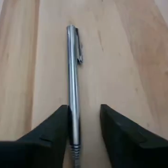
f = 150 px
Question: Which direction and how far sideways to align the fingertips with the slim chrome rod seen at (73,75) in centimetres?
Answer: left 0.9

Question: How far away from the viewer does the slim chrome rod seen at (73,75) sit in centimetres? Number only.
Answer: 10.0

